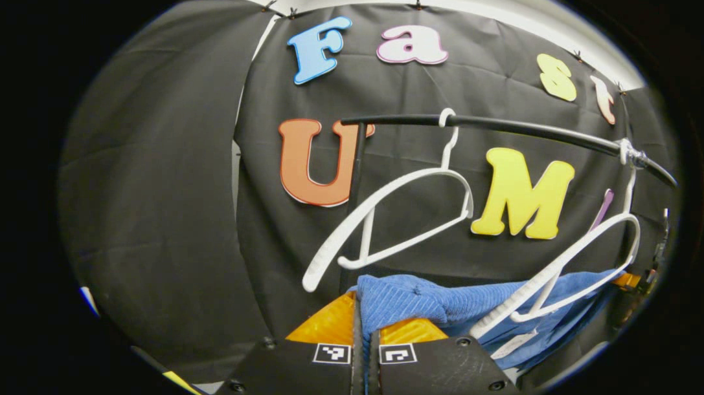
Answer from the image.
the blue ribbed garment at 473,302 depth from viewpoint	0.100 m
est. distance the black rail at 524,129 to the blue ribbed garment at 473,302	0.191 m
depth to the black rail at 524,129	0.145 m
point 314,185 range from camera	0.585 m
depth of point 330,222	0.606 m
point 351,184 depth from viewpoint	0.389 m
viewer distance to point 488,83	0.411 m
